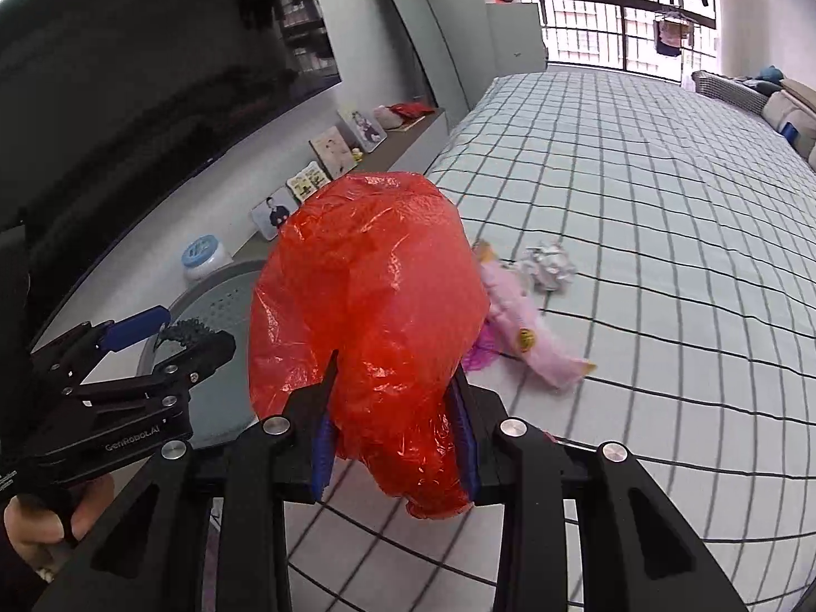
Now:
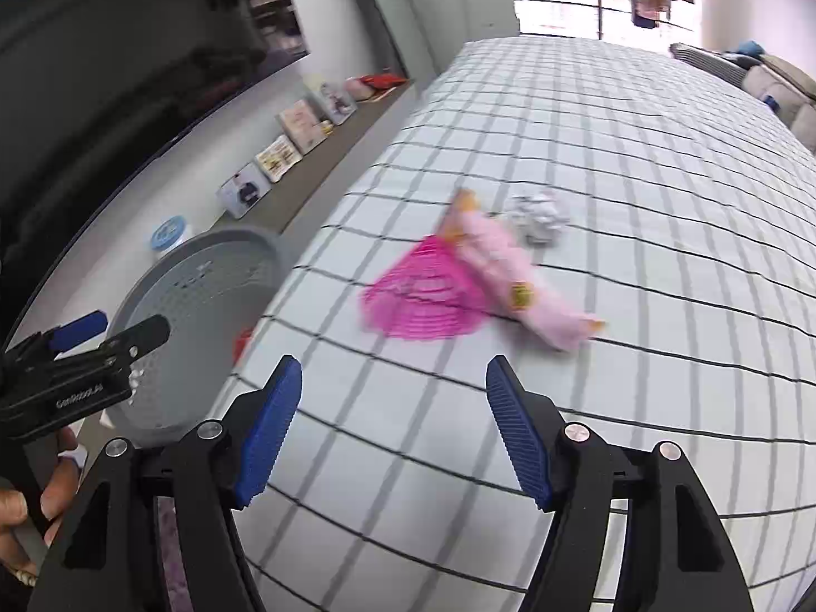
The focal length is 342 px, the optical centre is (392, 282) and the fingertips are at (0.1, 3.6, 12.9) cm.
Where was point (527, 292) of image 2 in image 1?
[531, 337]
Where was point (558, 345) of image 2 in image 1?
[555, 383]
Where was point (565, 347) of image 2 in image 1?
[561, 385]
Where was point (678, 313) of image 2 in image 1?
[670, 356]
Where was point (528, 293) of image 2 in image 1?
[532, 338]
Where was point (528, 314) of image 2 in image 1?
[531, 356]
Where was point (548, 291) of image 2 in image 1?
[549, 336]
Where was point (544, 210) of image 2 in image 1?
[553, 262]
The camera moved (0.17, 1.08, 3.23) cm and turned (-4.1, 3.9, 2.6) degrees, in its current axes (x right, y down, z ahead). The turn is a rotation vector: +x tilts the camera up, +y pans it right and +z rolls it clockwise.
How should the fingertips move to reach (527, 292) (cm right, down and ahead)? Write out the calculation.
Same point in image 1: (531, 337)
Lens distortion: too large to triangulate
Depth by eye ≈ 16.5 cm
Right of the camera ≈ 6.9 cm
Down from the camera ≈ 0.5 cm
Offset = (right, down, depth) − fingertips = (6.9, 0.5, 16.5) − (0.1, 3.6, 12.9) = (6.8, -3.1, 3.6) cm
Would closing now pinch that exact spot? no
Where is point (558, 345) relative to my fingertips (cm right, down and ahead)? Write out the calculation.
Same point in image 1: (555, 383)
Lens distortion: too large to triangulate
Depth by eye ≈ 15.5 cm
Right of the camera ≈ 8.3 cm
Down from the camera ≈ 3.2 cm
Offset = (right, down, depth) − fingertips = (8.3, 3.2, 15.5) − (0.1, 3.6, 12.9) = (8.2, -0.4, 2.6) cm
Would closing now pinch that exact spot? no
